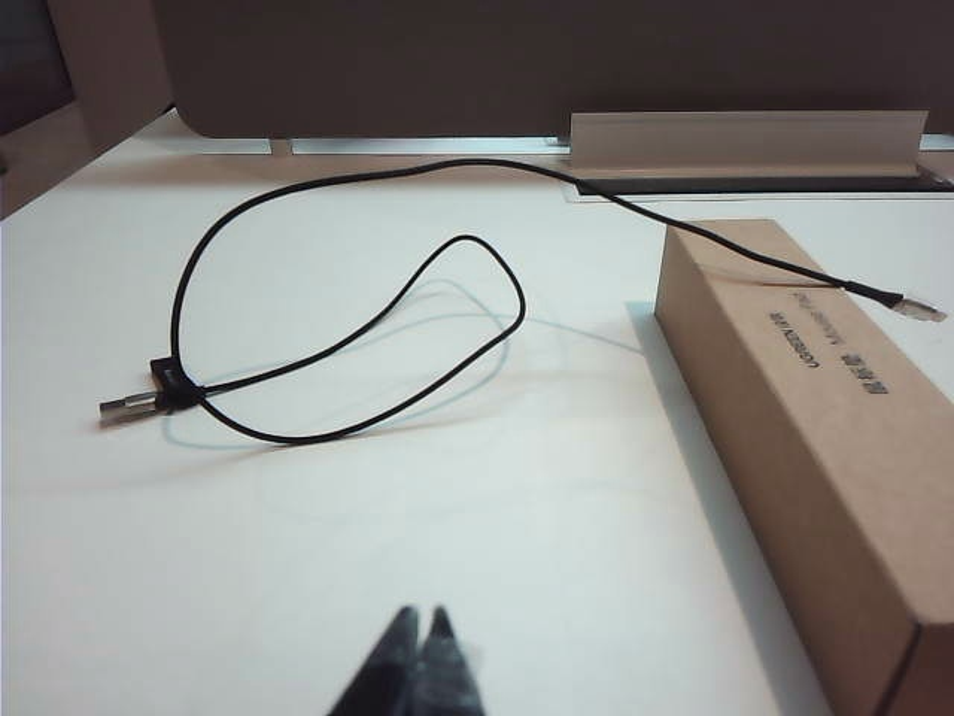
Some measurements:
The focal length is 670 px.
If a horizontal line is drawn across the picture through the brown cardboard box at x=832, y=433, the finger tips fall below it.
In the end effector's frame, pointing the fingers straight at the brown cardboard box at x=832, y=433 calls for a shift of 0.132 m right and 0.063 m down.
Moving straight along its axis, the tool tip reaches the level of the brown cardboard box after 0.139 m.
